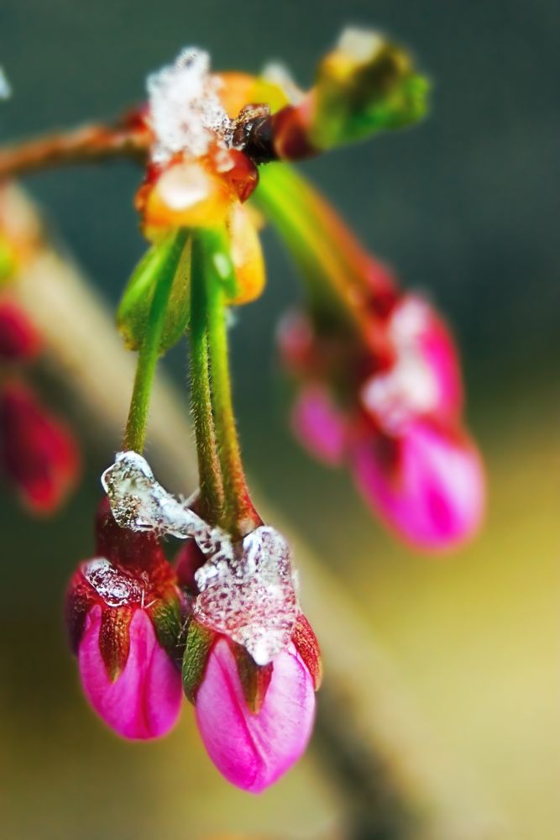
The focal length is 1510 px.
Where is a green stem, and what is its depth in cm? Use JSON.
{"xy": [202, 393], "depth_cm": 10.0}
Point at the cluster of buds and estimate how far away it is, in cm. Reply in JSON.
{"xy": [192, 632], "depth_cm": 10.1}
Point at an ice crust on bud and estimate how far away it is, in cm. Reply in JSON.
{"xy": [229, 564], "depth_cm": 10.0}
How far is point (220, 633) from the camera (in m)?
0.10
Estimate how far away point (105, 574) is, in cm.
10.5
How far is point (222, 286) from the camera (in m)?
0.10
